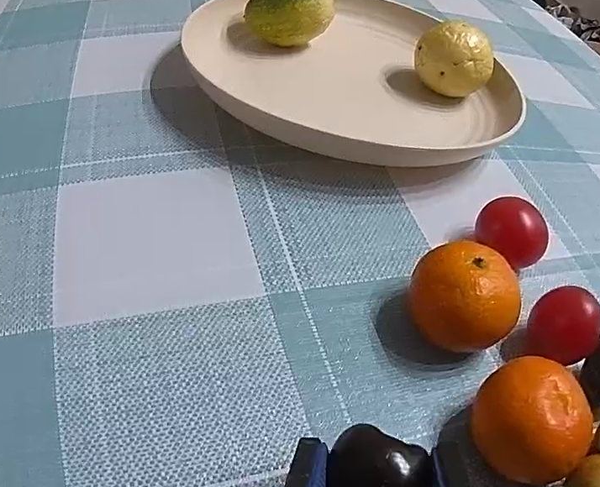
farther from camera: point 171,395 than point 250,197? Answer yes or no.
no

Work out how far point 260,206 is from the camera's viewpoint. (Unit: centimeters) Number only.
23.9

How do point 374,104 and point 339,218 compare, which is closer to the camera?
point 339,218

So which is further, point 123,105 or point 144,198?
point 123,105

